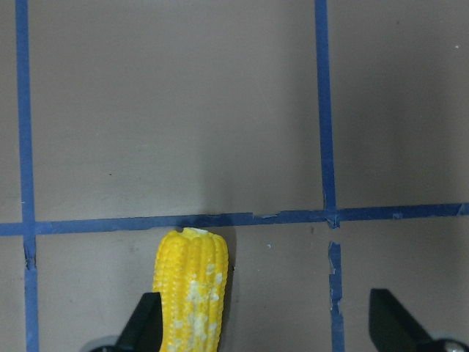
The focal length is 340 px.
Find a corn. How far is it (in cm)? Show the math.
Location: (191, 263)
Edges: (152, 287), (224, 294)
Apparent size = √((224 − 152)² + (294 − 287)²) = 72 px
Real size ≈ 4.6 cm
Depth = focal length × real size ÷ apparent size = 340 × 4.6 ÷ 72 = 21.7 cm
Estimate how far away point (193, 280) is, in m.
0.212
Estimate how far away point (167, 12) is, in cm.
24.8
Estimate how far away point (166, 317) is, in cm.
20.8
